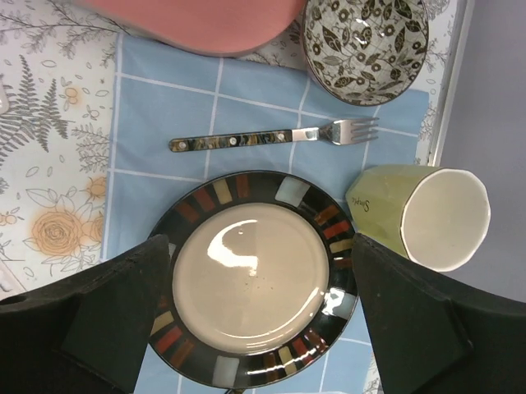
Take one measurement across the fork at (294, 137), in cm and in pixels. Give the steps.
Real span ≈ 20.8 cm
Edges: (171, 151), (376, 128)
Span in pixels = √((376 − 171)² + (151 − 128)²) = 206 px
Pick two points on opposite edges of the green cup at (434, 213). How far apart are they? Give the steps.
Real span ≈ 12.0 cm
Edges: (359, 175), (484, 238)
Span in pixels = √((484 − 359)² + (238 − 175)²) = 140 px
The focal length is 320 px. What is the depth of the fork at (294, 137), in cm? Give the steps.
Distance from the camera = focal length × real span ÷ span in pixels = 320 × 20.8 ÷ 206 = 32.3 cm
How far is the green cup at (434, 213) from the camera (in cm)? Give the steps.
Distance from the camera = focal length × real span ÷ span in pixels = 320 × 12.0 ÷ 140 = 27.4 cm
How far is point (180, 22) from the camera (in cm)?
25.8
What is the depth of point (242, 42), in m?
0.27
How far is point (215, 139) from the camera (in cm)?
29.7
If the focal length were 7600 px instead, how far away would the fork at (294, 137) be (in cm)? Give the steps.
Distance from the camera = focal length × real span ÷ span in pixels = 7600 × 20.8 ÷ 206 = 767.4 cm
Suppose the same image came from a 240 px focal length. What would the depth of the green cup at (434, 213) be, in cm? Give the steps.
Distance from the camera = focal length × real span ÷ span in pixels = 240 × 12.0 ÷ 140 = 20.6 cm
